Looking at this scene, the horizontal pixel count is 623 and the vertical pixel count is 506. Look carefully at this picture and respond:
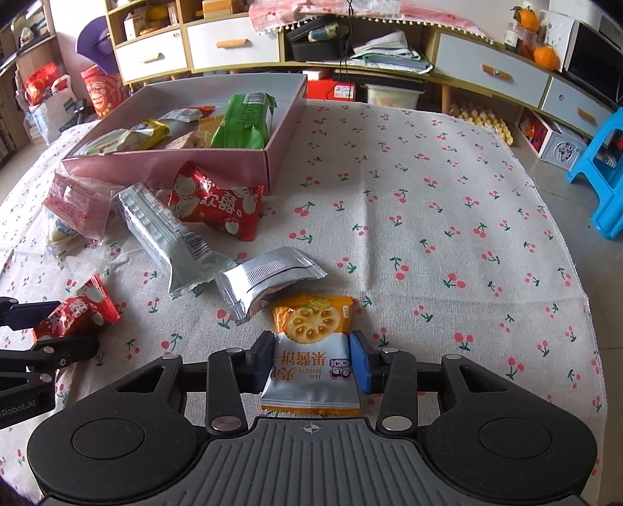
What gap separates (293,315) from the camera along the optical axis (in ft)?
0.46

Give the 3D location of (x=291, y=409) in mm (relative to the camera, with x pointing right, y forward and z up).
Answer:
(-9, 112, -59)

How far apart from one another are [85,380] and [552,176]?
55.34 inches

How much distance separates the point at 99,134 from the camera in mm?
264

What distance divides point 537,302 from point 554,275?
36mm

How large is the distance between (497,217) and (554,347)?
12.8 centimetres

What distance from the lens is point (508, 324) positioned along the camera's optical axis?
167 millimetres

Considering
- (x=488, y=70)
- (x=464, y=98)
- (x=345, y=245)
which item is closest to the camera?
(x=345, y=245)

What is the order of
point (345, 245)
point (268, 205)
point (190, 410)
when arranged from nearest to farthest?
point (190, 410), point (345, 245), point (268, 205)

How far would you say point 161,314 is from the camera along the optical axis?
0.571 ft

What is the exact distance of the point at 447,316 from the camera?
17.3 centimetres

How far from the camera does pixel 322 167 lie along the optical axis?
0.26 meters

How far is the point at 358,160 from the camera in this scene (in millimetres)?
269

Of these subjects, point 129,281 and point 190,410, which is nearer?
point 190,410

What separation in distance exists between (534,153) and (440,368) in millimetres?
1356

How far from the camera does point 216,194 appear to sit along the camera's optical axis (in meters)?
0.20

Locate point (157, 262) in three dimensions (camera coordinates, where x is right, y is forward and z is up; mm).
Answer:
(-107, 182, 4)

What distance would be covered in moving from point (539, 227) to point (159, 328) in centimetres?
32.2

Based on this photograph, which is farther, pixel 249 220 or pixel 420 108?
pixel 420 108

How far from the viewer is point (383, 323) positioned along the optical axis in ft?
0.57

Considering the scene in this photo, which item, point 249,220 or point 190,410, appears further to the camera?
point 249,220

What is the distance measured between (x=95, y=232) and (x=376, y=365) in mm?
239

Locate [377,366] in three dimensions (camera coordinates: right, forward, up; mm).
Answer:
(22, 94, -33)
